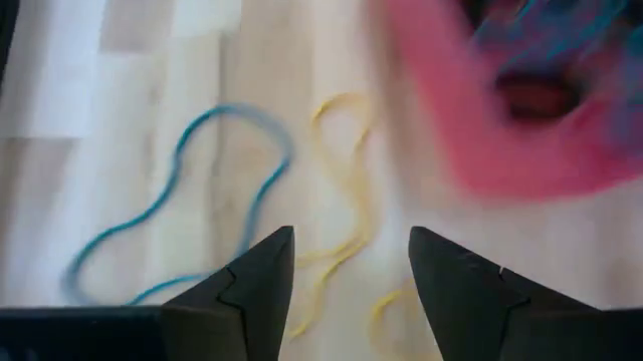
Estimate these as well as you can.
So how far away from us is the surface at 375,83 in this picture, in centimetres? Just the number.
20.4

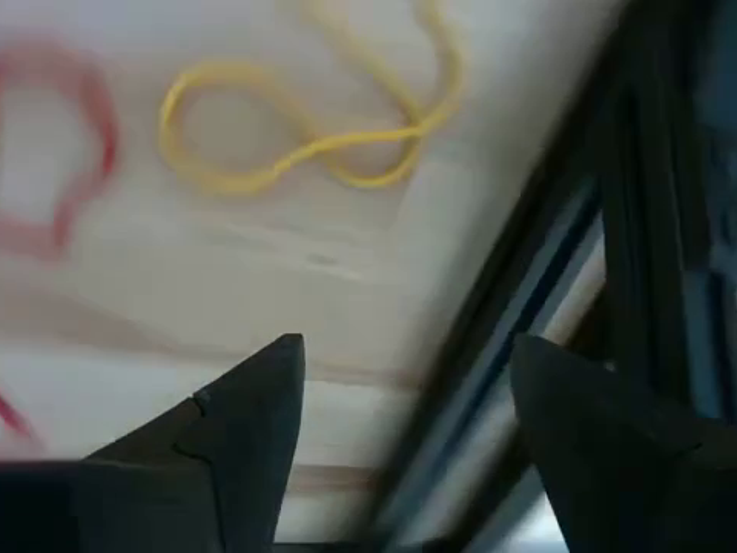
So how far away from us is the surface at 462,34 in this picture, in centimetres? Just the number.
12.8

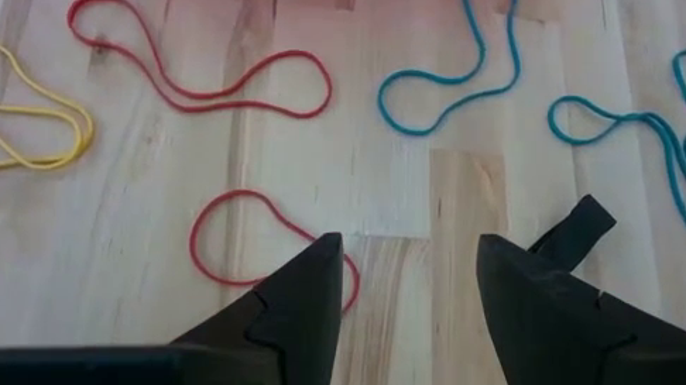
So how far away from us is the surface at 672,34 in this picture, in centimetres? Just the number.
28.6

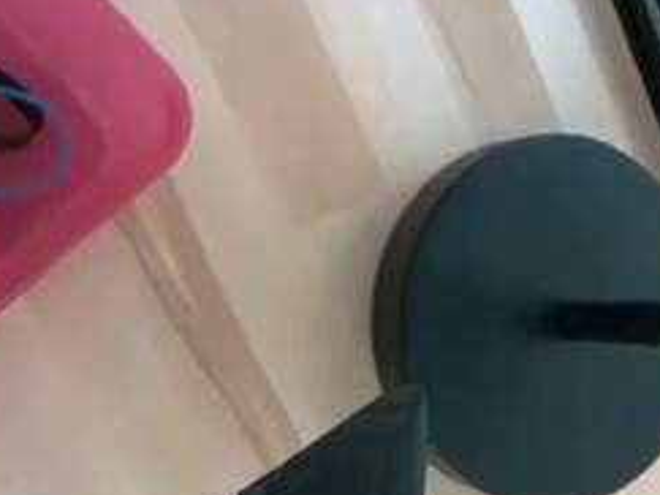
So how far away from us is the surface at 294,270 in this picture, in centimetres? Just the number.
33.7

